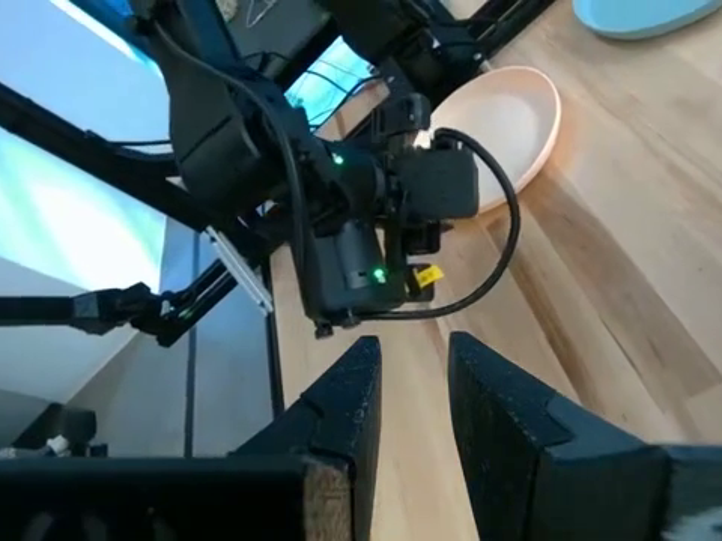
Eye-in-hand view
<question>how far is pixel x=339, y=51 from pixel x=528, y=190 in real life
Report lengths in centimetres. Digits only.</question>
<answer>57.5</answer>
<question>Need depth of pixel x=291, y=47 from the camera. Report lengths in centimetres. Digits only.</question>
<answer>92.8</answer>
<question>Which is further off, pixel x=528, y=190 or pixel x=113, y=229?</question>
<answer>pixel x=113, y=229</answer>
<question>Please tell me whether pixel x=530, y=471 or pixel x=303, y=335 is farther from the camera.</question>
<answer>pixel x=303, y=335</answer>
